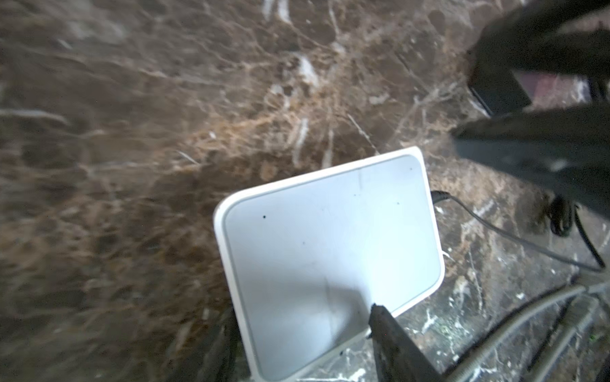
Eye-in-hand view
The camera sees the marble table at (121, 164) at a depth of 0.08 m.
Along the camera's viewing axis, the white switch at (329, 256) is 0.09 m out.
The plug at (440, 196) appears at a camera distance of 0.15 m.
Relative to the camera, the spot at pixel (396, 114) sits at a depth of 0.14 m.
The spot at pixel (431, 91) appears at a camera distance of 0.15 m.
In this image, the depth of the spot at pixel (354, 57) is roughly 0.13 m.
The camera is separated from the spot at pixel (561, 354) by 0.21 m.
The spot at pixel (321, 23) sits 0.12 m from the camera.
